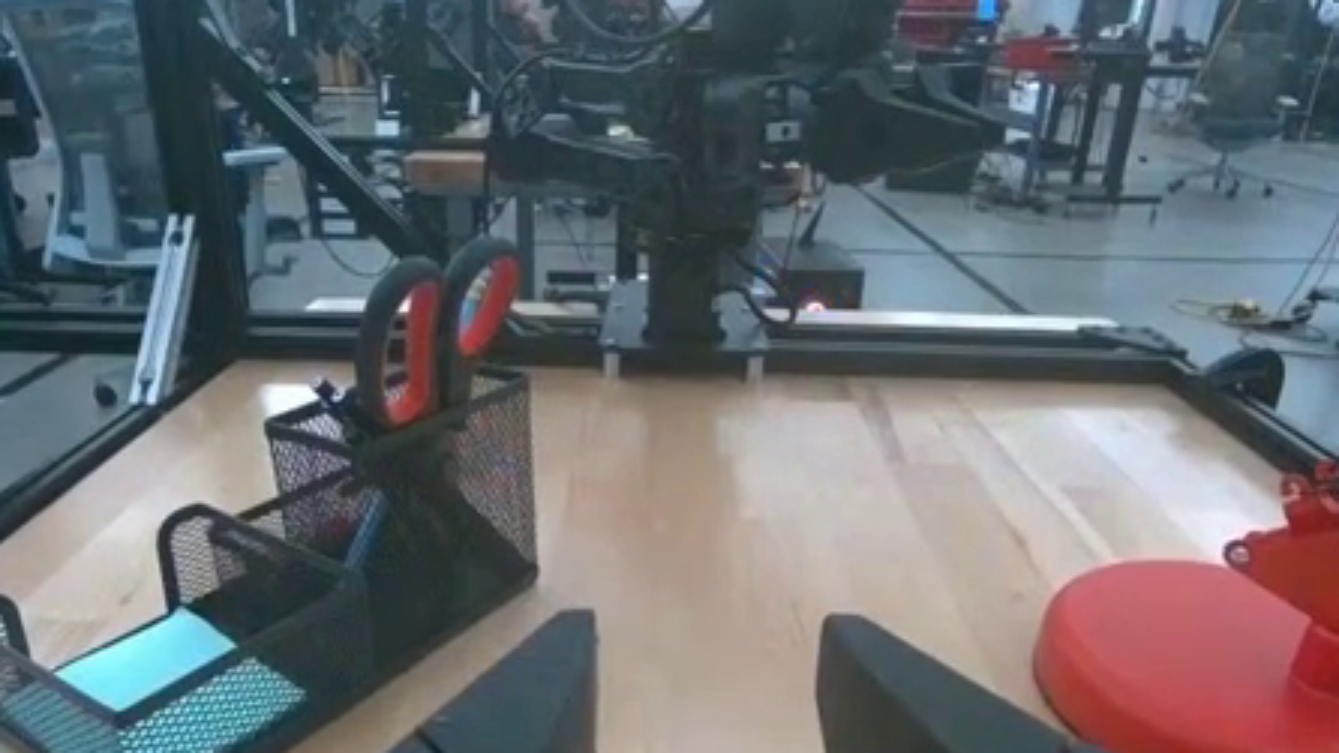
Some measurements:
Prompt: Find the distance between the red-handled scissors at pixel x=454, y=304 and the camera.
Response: 13.8 inches

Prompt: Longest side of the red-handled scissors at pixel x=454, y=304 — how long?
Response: 2.9 inches

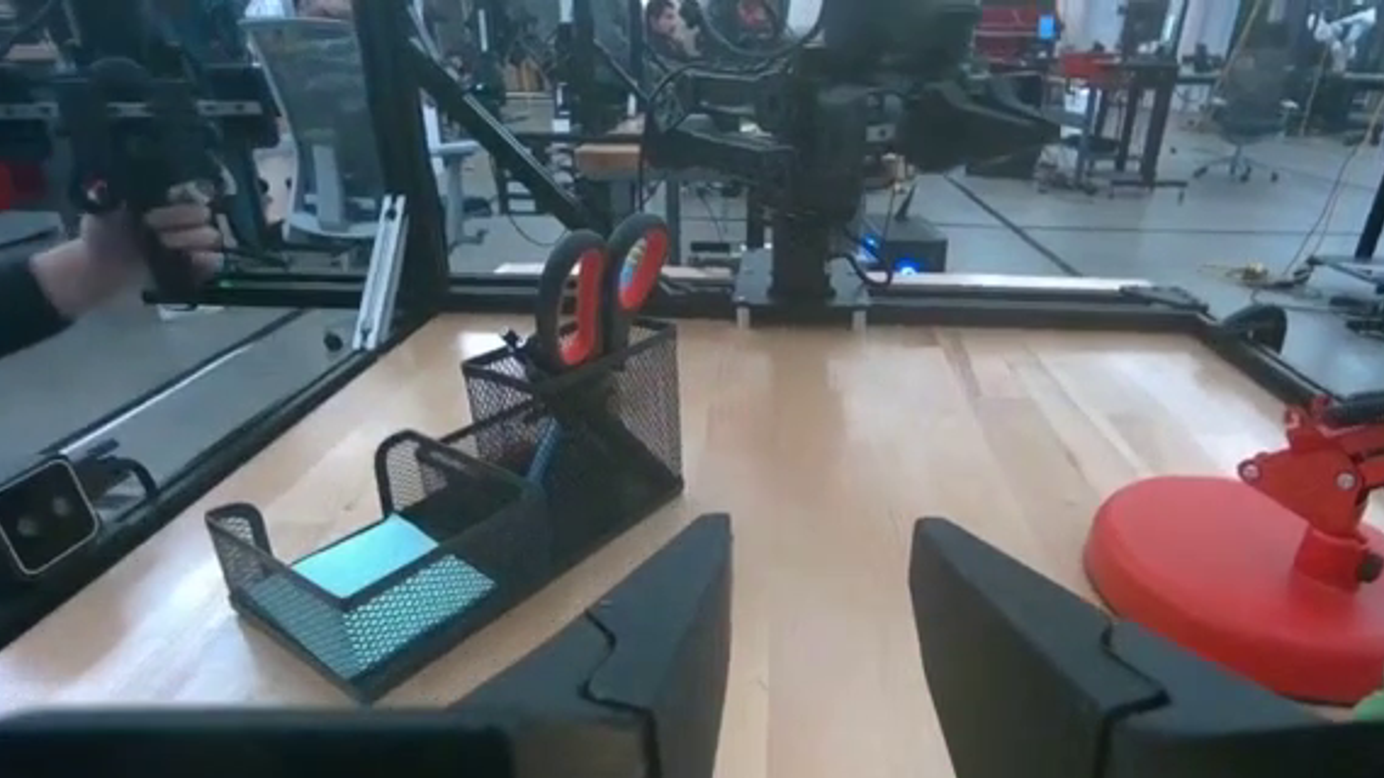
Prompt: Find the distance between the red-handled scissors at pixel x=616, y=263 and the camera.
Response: 13.7 inches

